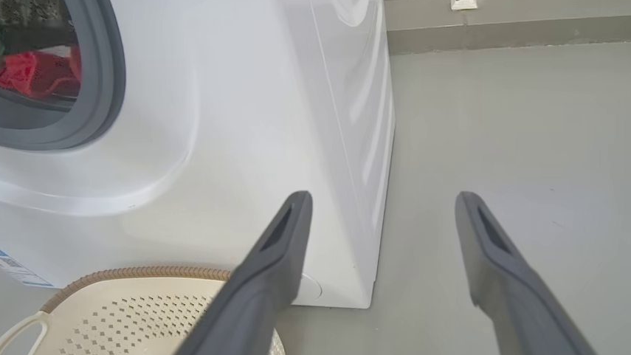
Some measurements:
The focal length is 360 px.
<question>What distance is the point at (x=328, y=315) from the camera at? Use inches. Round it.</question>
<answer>19in or so.</answer>
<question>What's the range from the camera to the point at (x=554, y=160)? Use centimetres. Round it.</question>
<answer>The depth is 55cm.</answer>
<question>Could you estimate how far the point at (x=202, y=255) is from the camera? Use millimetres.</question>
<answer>It's 429mm away.</answer>
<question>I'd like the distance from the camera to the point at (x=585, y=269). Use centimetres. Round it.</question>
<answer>42cm.</answer>
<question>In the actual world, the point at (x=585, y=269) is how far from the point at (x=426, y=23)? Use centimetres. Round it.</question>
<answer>Best guess: 63cm.</answer>
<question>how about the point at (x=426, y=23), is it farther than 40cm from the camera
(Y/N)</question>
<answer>Y</answer>
